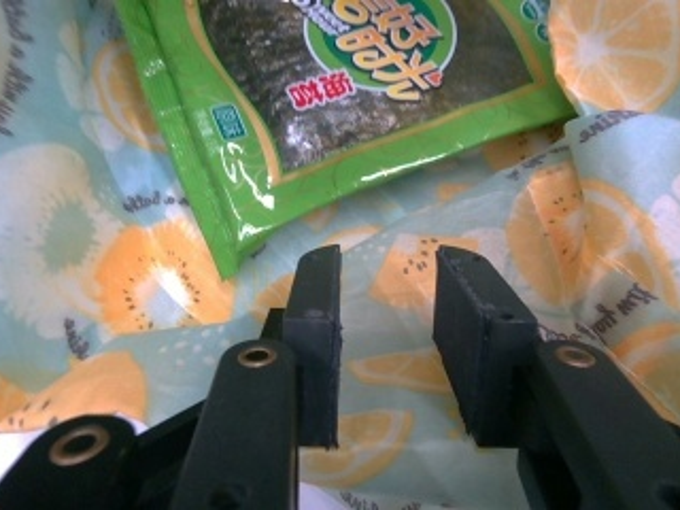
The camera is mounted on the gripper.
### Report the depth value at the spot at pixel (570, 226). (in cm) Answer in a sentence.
The spot at pixel (570, 226) lies at roughly 12.4 cm from the camera.

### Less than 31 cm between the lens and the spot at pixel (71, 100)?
yes

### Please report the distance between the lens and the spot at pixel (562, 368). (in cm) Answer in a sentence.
The camera is separated from the spot at pixel (562, 368) by 6.1 cm.

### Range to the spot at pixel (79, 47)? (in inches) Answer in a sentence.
The z-distance from the camera to the spot at pixel (79, 47) is 6.1 in.

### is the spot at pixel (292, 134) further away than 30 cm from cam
no

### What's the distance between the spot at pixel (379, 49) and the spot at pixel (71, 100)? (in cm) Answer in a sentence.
A string stretched from the spot at pixel (379, 49) to the spot at pixel (71, 100) would measure 9.8 cm.

